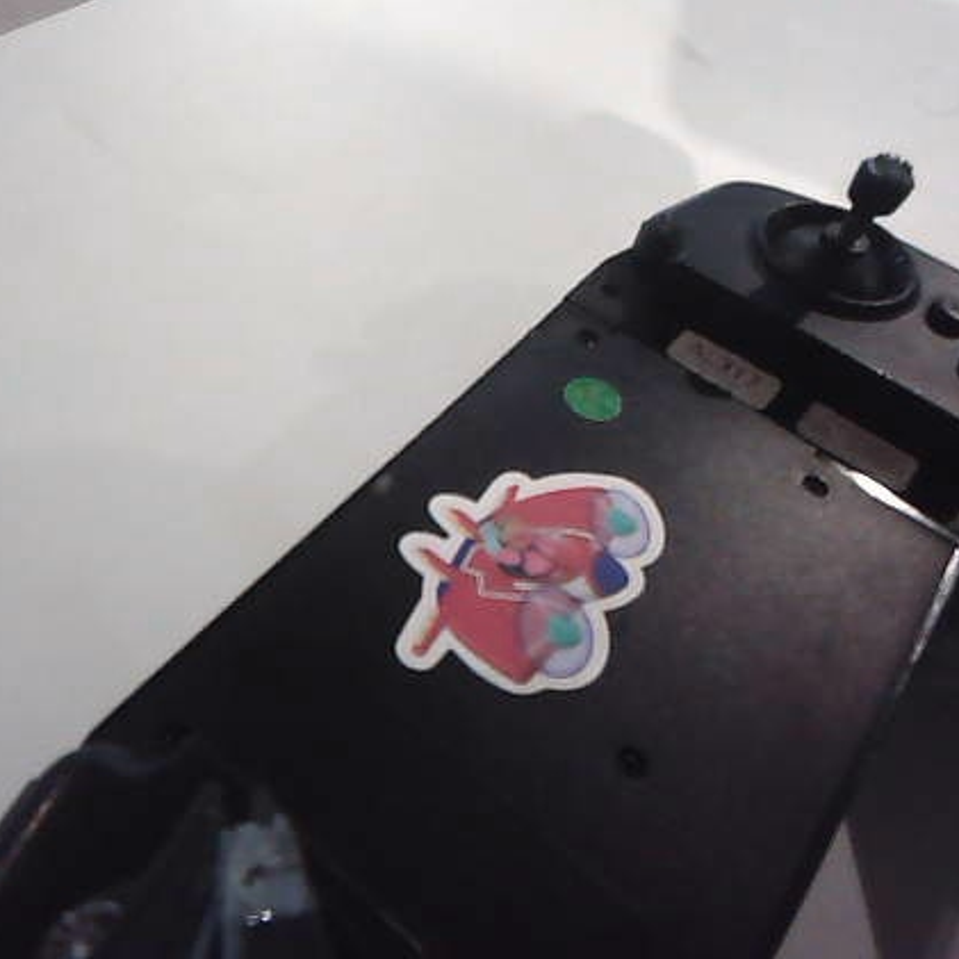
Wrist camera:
[request] sideways move needed to align with the red cartoon sticker at (529, 579)?
[reply] 1.5 inches right.
[request] how far till the fingertips are even with the red cartoon sticker at (529, 579)
[reply] 2.4 inches.
